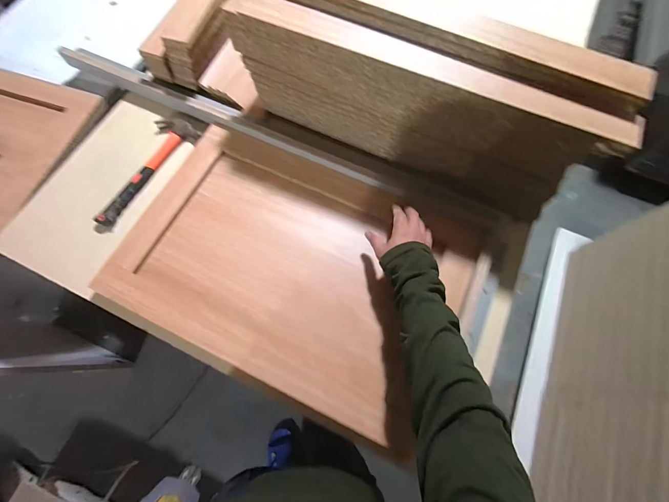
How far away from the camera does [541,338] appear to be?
1.185m

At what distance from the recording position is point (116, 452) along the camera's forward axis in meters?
1.124

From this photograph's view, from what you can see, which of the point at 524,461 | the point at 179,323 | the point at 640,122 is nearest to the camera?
the point at 640,122

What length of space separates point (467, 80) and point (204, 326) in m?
0.556

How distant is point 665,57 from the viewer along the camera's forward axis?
1013 mm

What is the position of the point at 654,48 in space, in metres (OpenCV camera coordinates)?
(1.082, -0.685, 1.060)

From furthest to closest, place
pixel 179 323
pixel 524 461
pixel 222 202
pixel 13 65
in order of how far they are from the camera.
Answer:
1. pixel 524 461
2. pixel 13 65
3. pixel 222 202
4. pixel 179 323

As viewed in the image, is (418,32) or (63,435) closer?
(418,32)

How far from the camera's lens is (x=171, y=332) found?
518mm

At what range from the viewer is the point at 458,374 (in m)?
0.332

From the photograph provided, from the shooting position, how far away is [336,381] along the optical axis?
506mm

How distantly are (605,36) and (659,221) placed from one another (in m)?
0.985

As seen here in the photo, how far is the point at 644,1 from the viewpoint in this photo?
1199 mm

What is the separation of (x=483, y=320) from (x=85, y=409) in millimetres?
1356

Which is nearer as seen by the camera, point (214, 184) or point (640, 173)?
point (214, 184)

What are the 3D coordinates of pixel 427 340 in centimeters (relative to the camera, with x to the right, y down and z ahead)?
(11.0, 10.6, 37.1)

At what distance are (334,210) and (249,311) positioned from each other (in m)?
0.240

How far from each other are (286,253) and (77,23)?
89.9cm

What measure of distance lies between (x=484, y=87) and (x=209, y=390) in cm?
131.3

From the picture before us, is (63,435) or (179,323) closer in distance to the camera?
(179,323)

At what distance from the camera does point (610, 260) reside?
101.4cm

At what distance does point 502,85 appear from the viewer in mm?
438

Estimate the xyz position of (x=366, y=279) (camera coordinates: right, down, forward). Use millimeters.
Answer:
(56, 51, 558)
